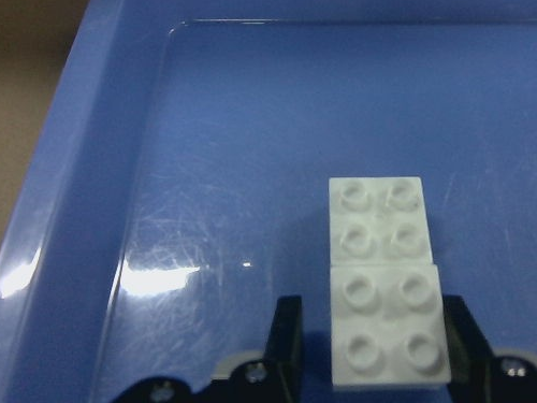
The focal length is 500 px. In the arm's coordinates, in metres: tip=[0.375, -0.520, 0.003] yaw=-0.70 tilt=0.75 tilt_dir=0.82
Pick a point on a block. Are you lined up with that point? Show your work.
Block: pixel (377, 214)
Spot straight below the gripper: (370, 328)
Offset right in the image ≈ 0.002 m
Offset up in the image ≈ 0.032 m
Image right, in the arm's axes = (cos(yaw), sin(yaw)) = (cos(-0.70), sin(-0.70)) = (0.765, -0.644)
Image up, in the arm's axes = (-sin(yaw), cos(yaw)) = (0.644, 0.765)
Move = offset right * image right + offset up * image up = 0.002 * (0.765, -0.644) + 0.032 * (0.644, 0.765) = (0.022, 0.023) m
New position = tip + move = (0.375, -0.520) + (0.022, 0.023) = (0.397, -0.497) m
Length of the move = sqrt(0.022^2 + 0.023^2) = 0.032 m
Lined up (within 0.02 m)? 0.032 >= 0.02, so no
